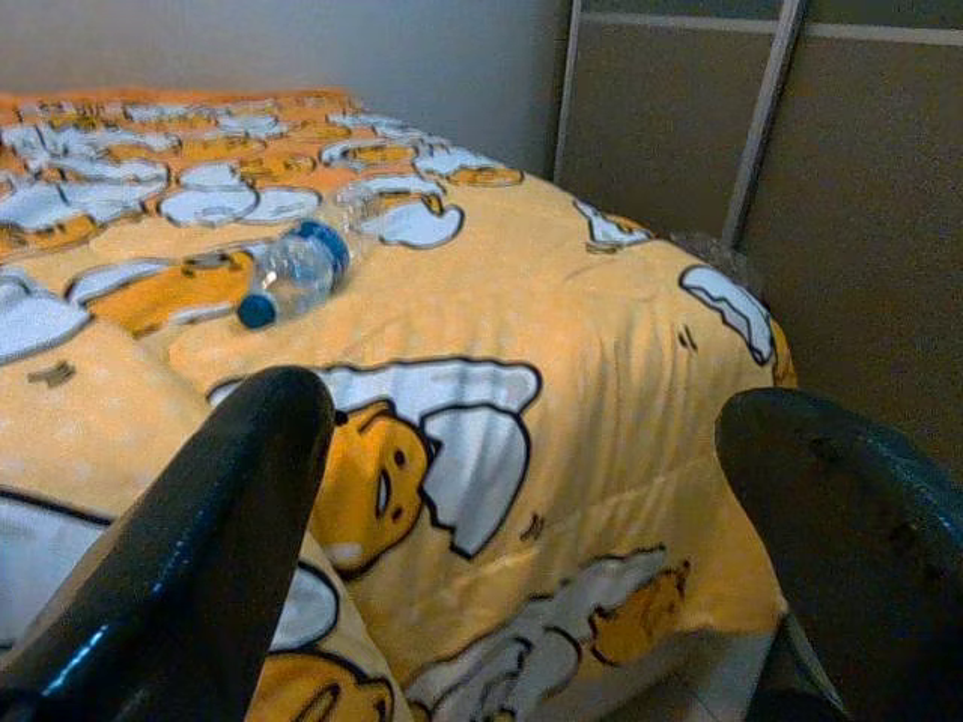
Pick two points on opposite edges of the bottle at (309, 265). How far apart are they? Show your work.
Real size ≈ 6.2 cm
Opposite edges: (284, 235), (331, 292)
Size in pixels = √((331 − 284)² + (292 − 235)²) = 74 px
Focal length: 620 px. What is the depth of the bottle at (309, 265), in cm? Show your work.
Distance = focal length × real size ÷ size in pixels = 620 × 6.2 ÷ 74 = 51.9 cm
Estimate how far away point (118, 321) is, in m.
0.462
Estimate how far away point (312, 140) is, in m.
1.026
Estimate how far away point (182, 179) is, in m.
0.805
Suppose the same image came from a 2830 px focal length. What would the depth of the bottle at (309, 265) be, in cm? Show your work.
Distance = focal length × real size ÷ size in pixels = 2830 × 6.2 ÷ 74 = 237.1 cm
